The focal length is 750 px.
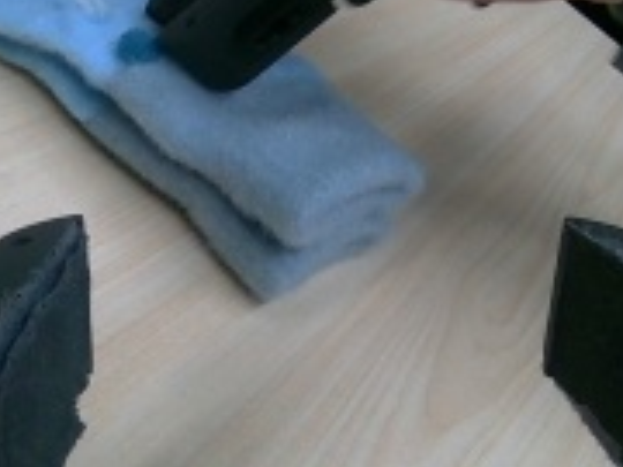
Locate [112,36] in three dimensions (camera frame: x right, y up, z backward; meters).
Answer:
(-0.051, 0.050, -0.188)

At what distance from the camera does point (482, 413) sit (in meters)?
0.205

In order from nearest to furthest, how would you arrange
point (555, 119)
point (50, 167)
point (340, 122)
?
point (50, 167) → point (340, 122) → point (555, 119)

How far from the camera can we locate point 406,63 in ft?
1.023

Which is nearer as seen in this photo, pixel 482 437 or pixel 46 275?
pixel 46 275

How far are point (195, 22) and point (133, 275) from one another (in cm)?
6.1

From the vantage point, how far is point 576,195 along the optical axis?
1.029ft

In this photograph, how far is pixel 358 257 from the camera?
0.717 ft

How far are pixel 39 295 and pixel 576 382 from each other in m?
0.068

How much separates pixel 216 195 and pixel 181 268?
2.0 cm

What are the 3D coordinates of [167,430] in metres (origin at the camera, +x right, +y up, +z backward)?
(-0.030, -0.041, -0.154)

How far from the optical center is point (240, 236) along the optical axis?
0.181 meters

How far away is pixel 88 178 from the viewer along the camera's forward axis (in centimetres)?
18.5

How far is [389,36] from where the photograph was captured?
0.320m

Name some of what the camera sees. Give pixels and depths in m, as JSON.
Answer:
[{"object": "glove", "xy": [282, 160], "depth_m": 0.182}]

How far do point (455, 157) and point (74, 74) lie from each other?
149 mm

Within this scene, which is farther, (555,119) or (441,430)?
(555,119)

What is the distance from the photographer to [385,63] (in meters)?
0.304
